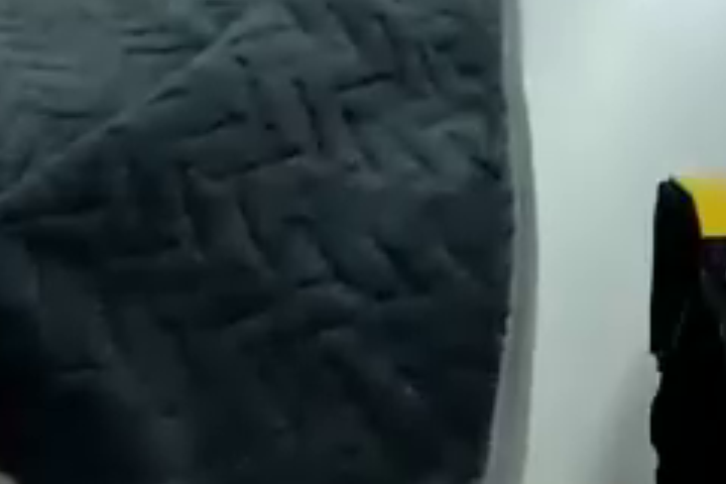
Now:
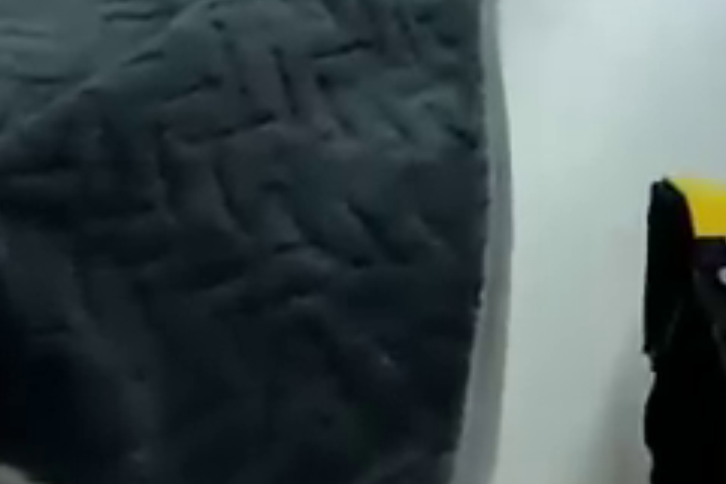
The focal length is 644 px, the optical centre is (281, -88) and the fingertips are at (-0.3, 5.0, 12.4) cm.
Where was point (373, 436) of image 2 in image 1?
[401, 465]
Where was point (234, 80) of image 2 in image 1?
[259, 116]
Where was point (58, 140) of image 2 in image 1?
[86, 180]
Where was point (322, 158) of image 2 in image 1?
[347, 191]
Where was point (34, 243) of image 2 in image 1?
[61, 281]
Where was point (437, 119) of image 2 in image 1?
[460, 150]
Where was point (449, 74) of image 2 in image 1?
[471, 104]
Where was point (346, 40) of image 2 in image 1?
[367, 72]
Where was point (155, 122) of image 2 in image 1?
[180, 159]
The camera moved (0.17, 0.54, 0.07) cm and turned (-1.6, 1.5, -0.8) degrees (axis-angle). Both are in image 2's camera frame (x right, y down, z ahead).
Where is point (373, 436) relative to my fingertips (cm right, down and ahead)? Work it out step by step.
Same point in image 1: (401, 465)
Lens distortion: too large to triangulate
Depth by eye ≈ 9.5 cm
Right of the camera ≈ 1.8 cm
Down from the camera ≈ 10.4 cm
Offset = (right, down, depth) - fingertips = (1.8, 10.4, 9.5) - (-0.3, 5.0, 12.4) = (2.1, 5.4, -2.9) cm
Would the fingertips close on that exact spot? no
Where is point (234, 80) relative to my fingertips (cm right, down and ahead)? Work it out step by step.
Same point in image 1: (259, 116)
Lens distortion: too large to triangulate
Depth by eye ≈ 20.3 cm
Right of the camera = (x - centre x) · depth / focal length = (234 - 281) · 20.3 / 644 = -1.5 cm
Down from the camera = (y - centre y) · depth / focal length = (80 - (-88)) · 20.3 / 644 = 5.3 cm
Offset = (right, down, depth) - fingertips = (-1.5, 5.3, 20.3) - (-0.3, 5.0, 12.4) = (-1.2, 0.3, 7.9) cm
Would the fingertips close on that exact spot? no
